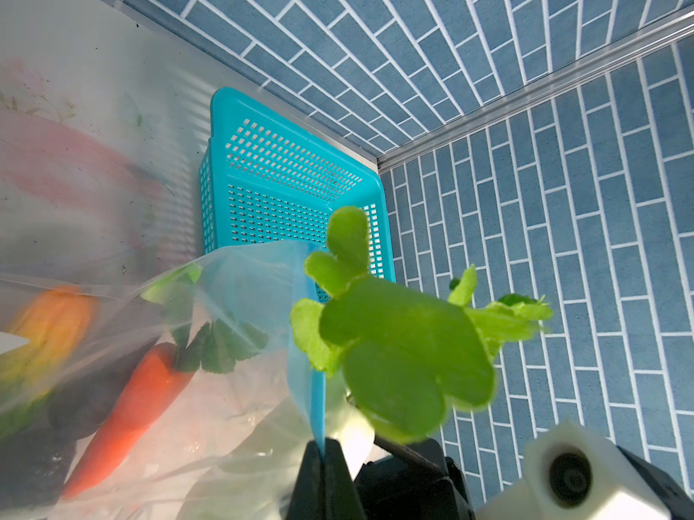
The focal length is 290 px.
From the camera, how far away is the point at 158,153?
1.108 feet

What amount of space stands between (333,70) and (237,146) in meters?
0.260

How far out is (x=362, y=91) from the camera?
0.588 metres

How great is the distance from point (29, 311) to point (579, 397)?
861 millimetres

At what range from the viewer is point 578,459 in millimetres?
105

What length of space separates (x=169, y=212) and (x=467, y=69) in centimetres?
57.4

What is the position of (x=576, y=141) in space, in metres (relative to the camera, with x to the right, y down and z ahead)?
(0.454, -0.217, 0.648)

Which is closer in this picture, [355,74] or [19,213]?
[19,213]

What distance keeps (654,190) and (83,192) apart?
0.862 metres

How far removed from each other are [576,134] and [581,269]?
25.2 cm

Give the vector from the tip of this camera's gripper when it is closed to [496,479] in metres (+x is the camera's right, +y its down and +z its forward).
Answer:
(0.363, 0.431, 0.598)

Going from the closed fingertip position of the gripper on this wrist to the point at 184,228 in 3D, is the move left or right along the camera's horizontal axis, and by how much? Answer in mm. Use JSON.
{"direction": "left", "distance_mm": 192}

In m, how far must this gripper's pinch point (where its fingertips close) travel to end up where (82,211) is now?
0.323

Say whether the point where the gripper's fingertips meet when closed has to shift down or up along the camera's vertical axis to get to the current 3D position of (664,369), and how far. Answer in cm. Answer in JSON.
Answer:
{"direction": "down", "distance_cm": 12.4}

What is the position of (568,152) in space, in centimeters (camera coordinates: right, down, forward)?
(44.5, -19.9, 65.3)

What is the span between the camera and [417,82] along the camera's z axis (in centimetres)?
59.7

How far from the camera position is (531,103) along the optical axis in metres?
0.688

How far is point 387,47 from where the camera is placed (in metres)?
0.503

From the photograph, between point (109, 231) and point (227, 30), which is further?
point (227, 30)

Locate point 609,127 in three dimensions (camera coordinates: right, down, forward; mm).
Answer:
(492, -230, 622)

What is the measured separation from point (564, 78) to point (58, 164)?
33.04 inches

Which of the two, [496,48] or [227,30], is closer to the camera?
[227,30]

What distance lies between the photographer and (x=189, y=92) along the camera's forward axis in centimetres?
38.6

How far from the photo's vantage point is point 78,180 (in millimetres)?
269

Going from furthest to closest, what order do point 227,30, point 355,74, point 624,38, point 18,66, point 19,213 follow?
point 624,38, point 355,74, point 227,30, point 18,66, point 19,213

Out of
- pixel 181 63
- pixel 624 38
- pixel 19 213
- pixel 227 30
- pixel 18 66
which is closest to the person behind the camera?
pixel 19 213

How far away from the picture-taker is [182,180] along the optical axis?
35.6 centimetres
